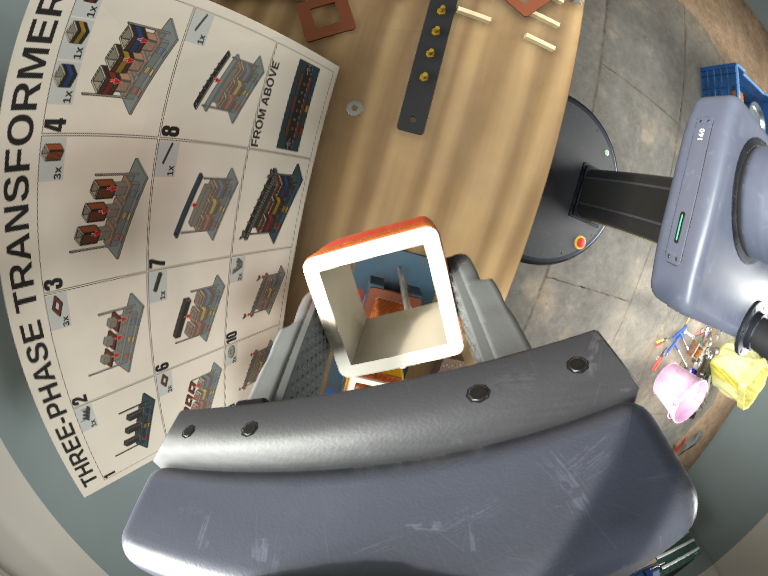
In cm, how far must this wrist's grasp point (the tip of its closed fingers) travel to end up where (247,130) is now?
19.9

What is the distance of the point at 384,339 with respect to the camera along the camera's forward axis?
0.523ft

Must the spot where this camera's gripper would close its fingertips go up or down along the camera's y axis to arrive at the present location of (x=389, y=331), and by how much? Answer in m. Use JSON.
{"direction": "down", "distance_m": 0.021}

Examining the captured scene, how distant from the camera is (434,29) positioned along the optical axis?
10.85 inches

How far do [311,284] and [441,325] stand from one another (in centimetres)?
6.5

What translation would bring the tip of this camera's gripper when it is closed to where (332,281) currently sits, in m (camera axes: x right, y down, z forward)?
(-0.025, -0.004, -0.009)

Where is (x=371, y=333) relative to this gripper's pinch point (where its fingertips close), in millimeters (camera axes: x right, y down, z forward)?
(-9, 22, 16)

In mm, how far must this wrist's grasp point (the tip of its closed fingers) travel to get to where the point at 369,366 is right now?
37

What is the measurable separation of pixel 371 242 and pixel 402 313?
0.071 metres

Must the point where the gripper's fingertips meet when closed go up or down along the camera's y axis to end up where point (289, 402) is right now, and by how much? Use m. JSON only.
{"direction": "down", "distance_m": 0.025}

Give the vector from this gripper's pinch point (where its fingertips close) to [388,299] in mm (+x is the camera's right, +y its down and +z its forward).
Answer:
(3, 11, 198)

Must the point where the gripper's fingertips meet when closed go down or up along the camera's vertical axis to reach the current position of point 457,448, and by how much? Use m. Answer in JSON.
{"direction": "down", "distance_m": 0.026}

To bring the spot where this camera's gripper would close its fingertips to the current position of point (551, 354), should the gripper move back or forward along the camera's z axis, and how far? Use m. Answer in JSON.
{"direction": "back", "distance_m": 0.096}

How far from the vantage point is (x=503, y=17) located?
10.93 inches

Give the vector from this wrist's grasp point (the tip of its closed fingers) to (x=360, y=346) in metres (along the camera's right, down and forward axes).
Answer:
(-0.014, 0.027, 0.003)

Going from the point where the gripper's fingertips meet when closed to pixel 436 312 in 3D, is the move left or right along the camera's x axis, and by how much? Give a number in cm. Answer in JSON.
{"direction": "right", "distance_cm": 2.6}

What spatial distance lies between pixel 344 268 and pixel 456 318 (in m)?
0.069

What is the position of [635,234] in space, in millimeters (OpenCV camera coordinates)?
(635, -135, 656)

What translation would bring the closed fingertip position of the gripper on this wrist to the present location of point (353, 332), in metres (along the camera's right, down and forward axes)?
(-0.017, 0.020, 0.004)

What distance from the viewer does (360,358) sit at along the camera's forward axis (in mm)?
146
